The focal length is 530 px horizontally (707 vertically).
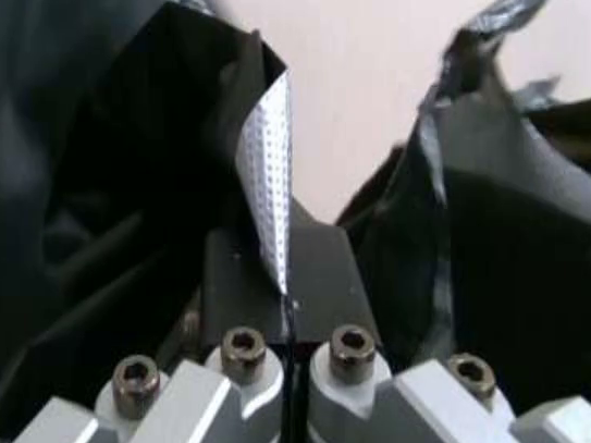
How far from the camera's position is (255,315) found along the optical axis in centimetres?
12.1

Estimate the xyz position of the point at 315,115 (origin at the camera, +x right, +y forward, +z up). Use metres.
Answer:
(0.018, 0.532, 0.078)

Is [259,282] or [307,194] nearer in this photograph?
[259,282]

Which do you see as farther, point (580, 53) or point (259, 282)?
point (580, 53)

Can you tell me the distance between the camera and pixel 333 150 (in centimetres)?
55.7

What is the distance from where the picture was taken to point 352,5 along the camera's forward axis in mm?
539

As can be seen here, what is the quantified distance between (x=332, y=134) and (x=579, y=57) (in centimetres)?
48.2

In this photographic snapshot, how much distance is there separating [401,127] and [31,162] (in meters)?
0.41

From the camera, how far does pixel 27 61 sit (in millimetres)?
318

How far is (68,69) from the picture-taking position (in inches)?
13.21

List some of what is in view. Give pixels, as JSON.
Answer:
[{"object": "film", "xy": [270, 168]}]

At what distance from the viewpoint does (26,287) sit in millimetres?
338

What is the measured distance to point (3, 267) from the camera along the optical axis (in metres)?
0.33

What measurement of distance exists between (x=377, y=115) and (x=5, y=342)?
406 millimetres

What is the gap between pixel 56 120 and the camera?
335mm

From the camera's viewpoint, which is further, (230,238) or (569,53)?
(569,53)

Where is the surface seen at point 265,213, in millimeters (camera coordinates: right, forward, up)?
(-8, 135, 1)

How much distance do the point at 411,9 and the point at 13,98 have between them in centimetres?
42.9
